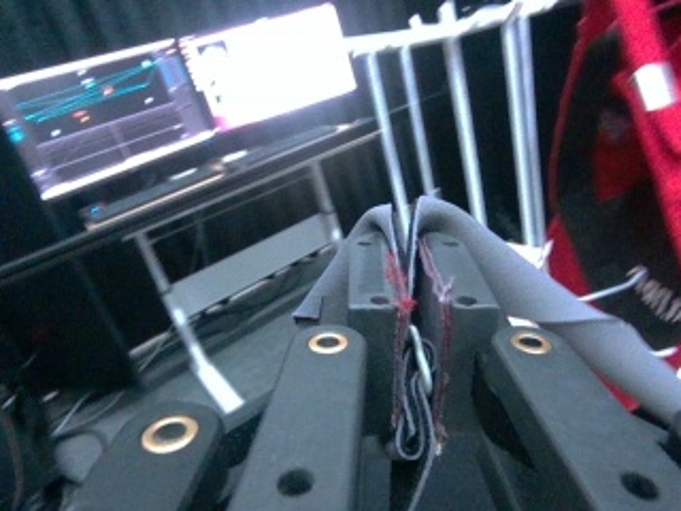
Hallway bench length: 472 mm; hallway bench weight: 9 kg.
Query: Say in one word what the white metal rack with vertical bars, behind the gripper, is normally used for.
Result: Hanging
Query: Give me the depth of the surface at (203, 47).
Result: Around 1.7 m.
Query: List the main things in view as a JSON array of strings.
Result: ["monitors", "desk", "white metal rack", "red and black item", "grey fabric", "gripper", "dark curtain", "cables"]
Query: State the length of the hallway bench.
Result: The hallway bench is 472 mm long.
Query: Please report the distance between the lens and the monitor located at (164, 90).
Result: Around 1.6 m.
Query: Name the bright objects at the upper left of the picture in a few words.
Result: Two computer monitors
Query: I wonder if the surface at (120, 175) is further away from the camera than the surface at (264, 292).
Result: No.
